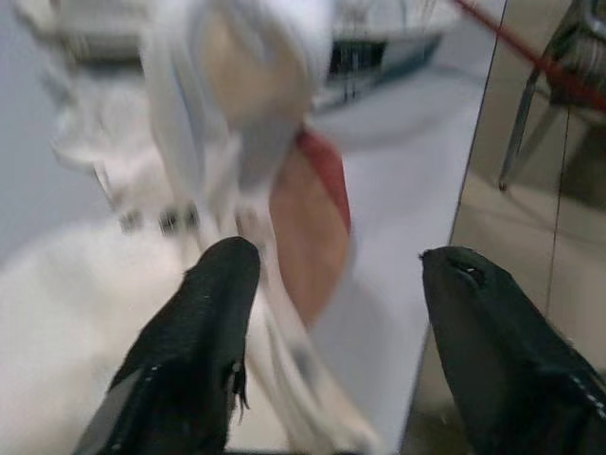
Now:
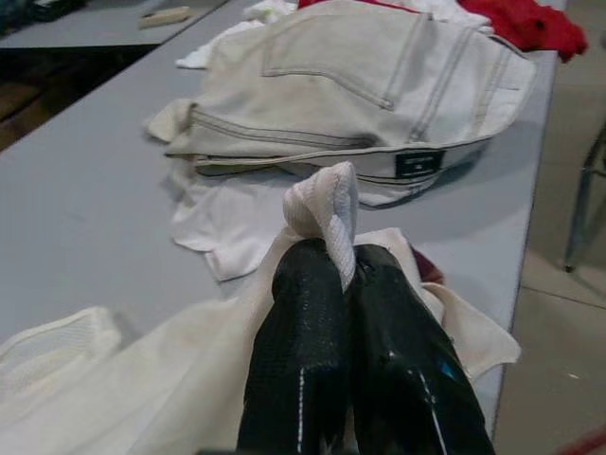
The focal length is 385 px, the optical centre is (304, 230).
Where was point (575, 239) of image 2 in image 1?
[511, 158]
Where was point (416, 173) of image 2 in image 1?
[352, 67]
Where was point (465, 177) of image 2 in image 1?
[409, 79]
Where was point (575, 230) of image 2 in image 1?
[512, 149]
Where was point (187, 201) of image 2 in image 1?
[71, 101]
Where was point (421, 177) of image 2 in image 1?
[359, 72]
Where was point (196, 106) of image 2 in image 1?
out of view
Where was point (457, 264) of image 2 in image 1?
[394, 181]
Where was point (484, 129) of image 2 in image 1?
[435, 18]
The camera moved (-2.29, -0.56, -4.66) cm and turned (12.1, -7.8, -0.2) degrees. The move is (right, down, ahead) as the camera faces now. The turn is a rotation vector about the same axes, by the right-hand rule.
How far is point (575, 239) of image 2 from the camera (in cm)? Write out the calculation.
Same point in image 1: (511, 158)
Lens distortion: small
Without the rotation = (511, 158) rotated by (-12.1, 7.8, 0.2) degrees = (580, 238)
Shift in x = 580 − 575 = 5 px, too small to triangulate
Estimated depth ≈ 102.3 cm
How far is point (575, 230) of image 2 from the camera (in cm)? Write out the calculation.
Same point in image 1: (512, 149)
Lens distortion: small
Without the rotation = (512, 149) rotated by (-12.1, 7.8, 0.2) degrees = (580, 229)
Shift in x = 580 − 575 = 5 px, too small to triangulate
Estimated depth ≈ 103.8 cm
